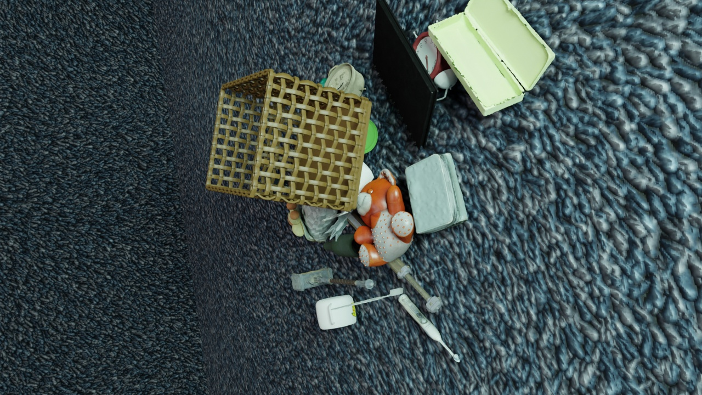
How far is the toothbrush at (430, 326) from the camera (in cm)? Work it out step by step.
Edge pixels: (400, 295), (458, 361)
Physical size across the line of sight ≈ 17.2 cm
Size in the image = √((458 - 400)² + (361 - 295)²) = 88 px
Focal length ≈ 500 px
Distance from the camera = focal length · physical size / size in the image = 500 · 17.2 / 88 = 97.7 cm
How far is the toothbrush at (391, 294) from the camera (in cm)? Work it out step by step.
Edge pixels: (329, 309), (403, 290)
Physical size across the line of sight ≈ 15.2 cm
Size in the image = √((403 - 329)² + (309 - 290)²) = 76 px
Distance from the camera = focal length · physical size / size in the image = 500 · 15.2 / 76 = 100.0 cm
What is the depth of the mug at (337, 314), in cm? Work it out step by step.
Edge pixels: (316, 316), (355, 308)
Physical size across the line of sight ≈ 9.6 cm
Size in the image = √((355 - 316)² + (316 - 308)²) = 40 px
Distance from the camera = focal length · physical size / size in the image = 500 · 9.6 / 40 = 120.0 cm
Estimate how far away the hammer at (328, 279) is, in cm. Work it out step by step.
Edge pixels: (291, 283), (373, 280)
Physical size across the line of sight ≈ 19.6 cm
Size in the image = √((373 - 291)² + (283 - 280)²) = 82 px
Distance from the camera = focal length · physical size / size in the image = 500 · 19.6 / 82 = 119.5 cm
